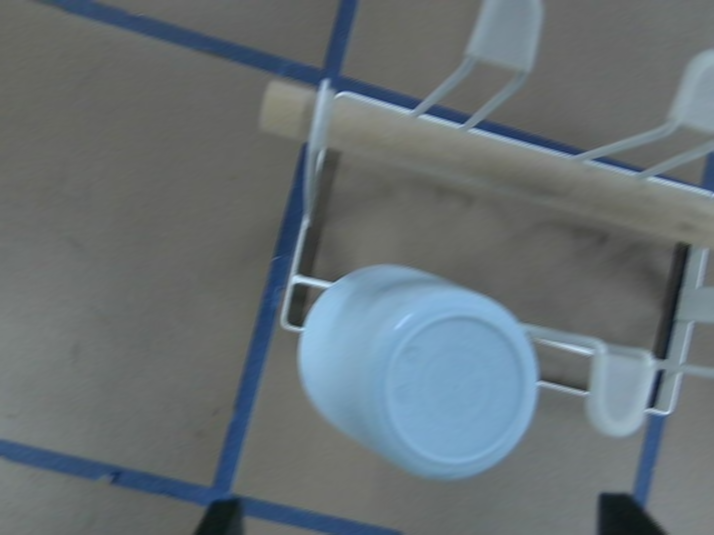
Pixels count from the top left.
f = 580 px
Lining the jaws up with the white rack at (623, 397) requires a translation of 7 centimeters right and 2 centimeters up.
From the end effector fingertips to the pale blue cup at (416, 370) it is 4 centimeters.
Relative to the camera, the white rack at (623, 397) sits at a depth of 18 centimeters.
